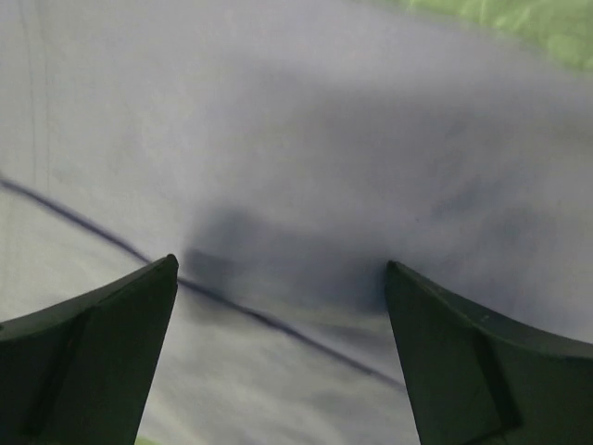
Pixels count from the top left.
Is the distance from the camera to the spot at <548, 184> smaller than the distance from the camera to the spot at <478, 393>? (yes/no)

No

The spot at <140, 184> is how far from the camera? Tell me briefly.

Close to 15.9 centimetres.

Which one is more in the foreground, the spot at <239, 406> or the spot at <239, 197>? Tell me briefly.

The spot at <239, 197> is nearer the lens.

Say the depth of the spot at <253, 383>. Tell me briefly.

Approximately 17.8 centimetres.

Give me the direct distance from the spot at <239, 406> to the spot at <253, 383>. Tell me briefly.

About 1.7 centimetres, straight-line.

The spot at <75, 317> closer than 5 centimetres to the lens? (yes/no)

No

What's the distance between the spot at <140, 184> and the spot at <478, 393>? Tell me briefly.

~14.5 centimetres

